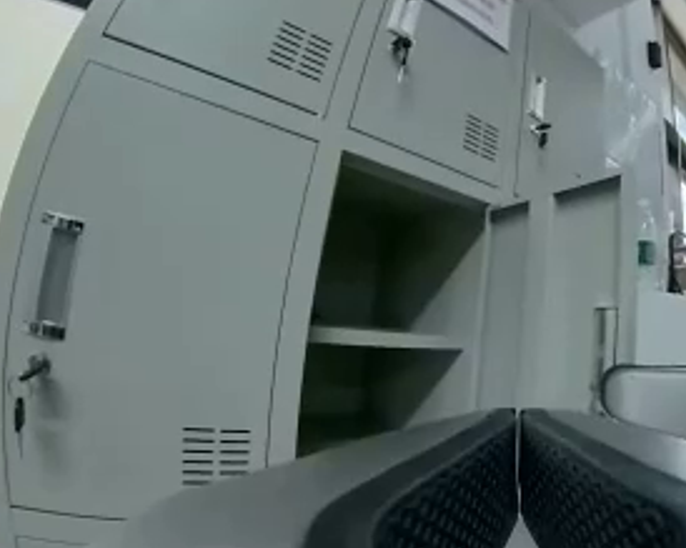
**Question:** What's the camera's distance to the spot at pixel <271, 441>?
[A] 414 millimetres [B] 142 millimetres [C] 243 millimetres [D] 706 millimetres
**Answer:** [A] 414 millimetres

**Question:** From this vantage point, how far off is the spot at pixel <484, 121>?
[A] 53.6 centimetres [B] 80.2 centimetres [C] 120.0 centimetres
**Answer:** [A] 53.6 centimetres

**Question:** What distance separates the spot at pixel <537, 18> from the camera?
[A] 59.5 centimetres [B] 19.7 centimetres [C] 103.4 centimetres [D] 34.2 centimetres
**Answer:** [A] 59.5 centimetres

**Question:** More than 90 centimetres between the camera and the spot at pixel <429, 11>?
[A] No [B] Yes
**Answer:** [A] No

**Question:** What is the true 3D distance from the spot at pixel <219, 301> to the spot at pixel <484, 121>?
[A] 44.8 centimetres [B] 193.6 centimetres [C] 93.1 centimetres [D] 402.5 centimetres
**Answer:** [A] 44.8 centimetres

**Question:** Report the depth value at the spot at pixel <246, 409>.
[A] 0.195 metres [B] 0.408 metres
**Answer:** [B] 0.408 metres

